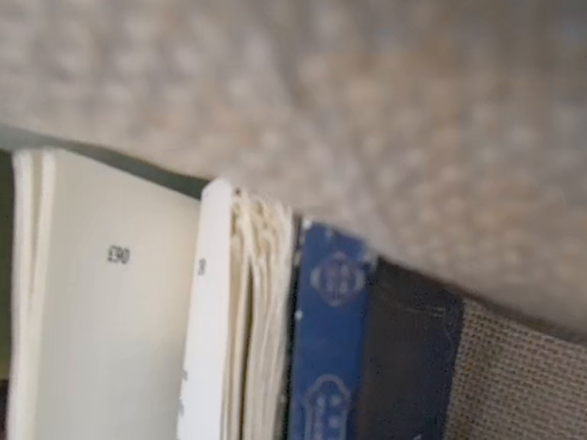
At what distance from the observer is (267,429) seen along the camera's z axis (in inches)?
3.04

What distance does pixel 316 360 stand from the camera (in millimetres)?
78

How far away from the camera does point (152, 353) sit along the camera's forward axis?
0.364ft

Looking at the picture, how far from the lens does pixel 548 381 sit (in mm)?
185

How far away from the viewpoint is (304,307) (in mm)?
79

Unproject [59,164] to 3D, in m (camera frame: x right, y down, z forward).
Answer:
(-0.037, -0.008, 0.094)

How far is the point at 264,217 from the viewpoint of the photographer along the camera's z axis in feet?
0.269

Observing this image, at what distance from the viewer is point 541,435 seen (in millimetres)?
183

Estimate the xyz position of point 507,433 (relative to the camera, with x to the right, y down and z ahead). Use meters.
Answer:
(0.071, 0.066, 0.187)

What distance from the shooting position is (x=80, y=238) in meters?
0.097

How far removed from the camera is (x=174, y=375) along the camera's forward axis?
117 millimetres

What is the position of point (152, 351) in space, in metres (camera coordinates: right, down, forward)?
(-0.028, 0.024, 0.111)
